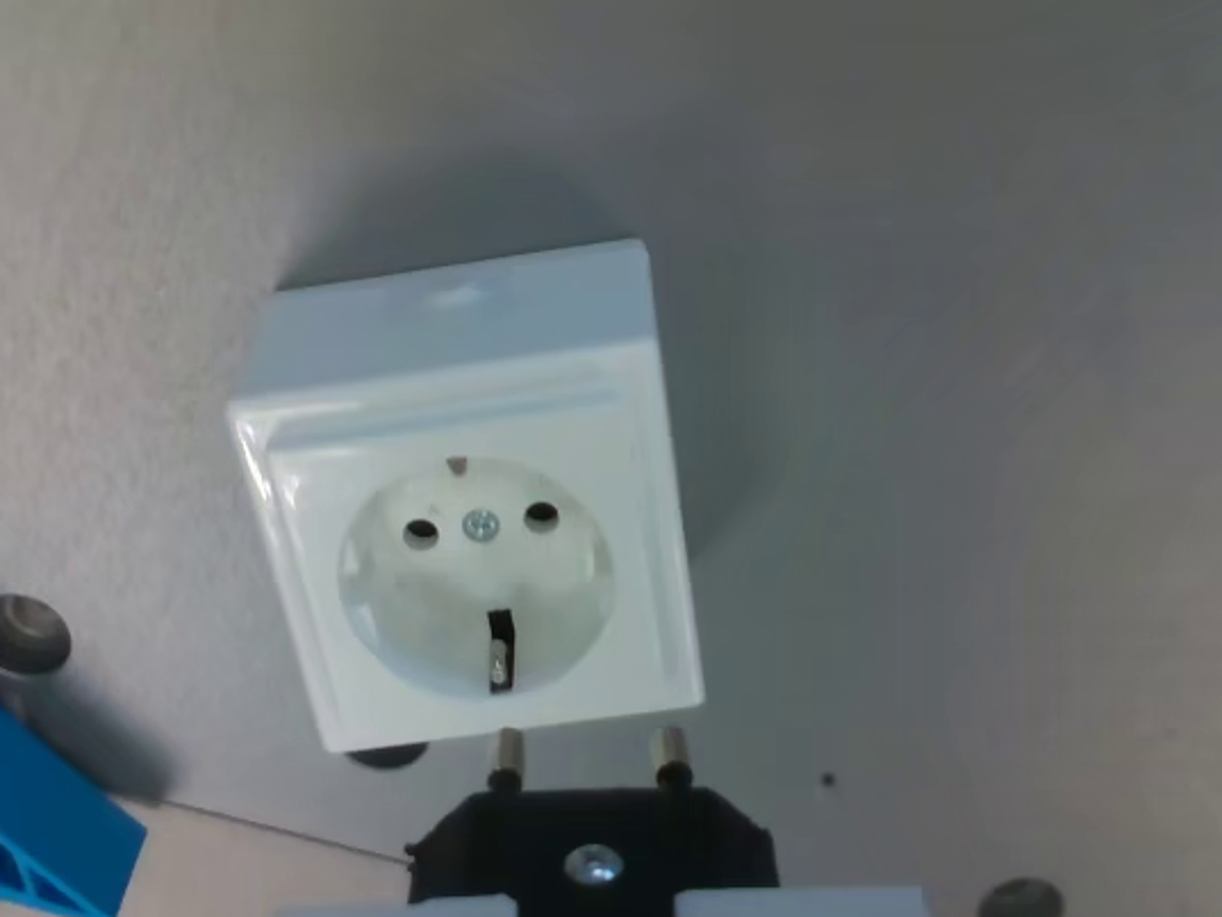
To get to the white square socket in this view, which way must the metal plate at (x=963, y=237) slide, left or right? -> Left.
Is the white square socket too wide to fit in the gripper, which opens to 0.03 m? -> Yep.
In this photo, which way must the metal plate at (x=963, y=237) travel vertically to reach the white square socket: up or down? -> Down.
